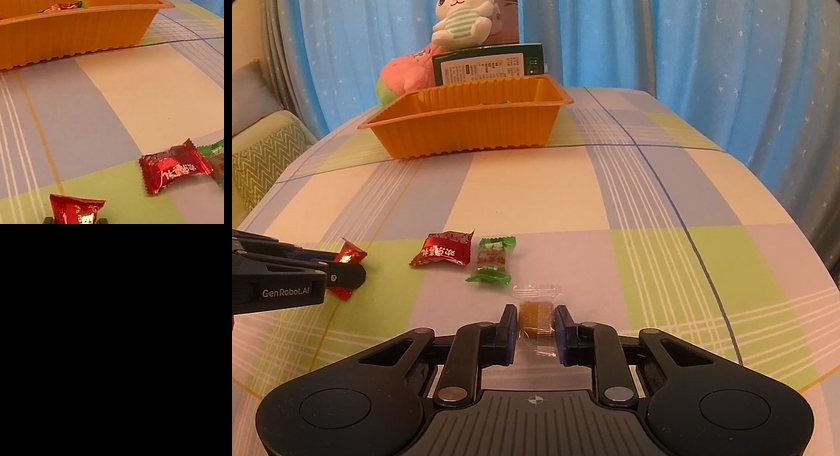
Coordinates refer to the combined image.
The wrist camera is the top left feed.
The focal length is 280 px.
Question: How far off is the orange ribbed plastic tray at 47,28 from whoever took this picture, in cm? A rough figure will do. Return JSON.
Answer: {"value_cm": 27}

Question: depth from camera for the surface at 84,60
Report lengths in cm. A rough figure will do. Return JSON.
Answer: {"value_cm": 33}

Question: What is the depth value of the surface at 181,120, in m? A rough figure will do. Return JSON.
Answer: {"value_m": 0.26}

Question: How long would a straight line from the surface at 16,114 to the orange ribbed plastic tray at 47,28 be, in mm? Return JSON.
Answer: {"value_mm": 94}

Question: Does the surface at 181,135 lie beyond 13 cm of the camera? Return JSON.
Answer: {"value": true}

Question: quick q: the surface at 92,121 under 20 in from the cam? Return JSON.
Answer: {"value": true}

